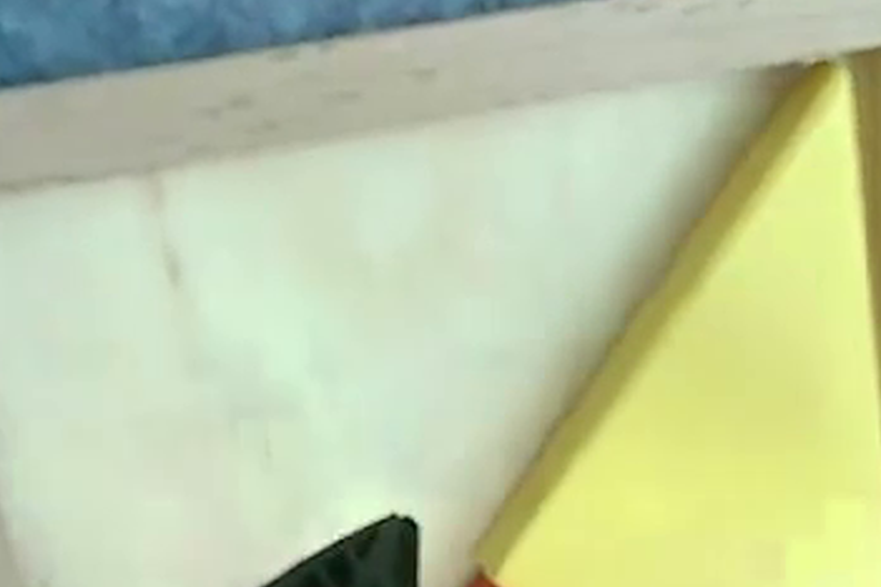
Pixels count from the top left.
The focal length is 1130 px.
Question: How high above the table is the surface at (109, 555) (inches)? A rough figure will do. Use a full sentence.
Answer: Relative to the table, the height of the surface at (109, 555) is 0 inches.

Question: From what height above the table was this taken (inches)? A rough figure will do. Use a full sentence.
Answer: The lens's height over the table is 5 inches.

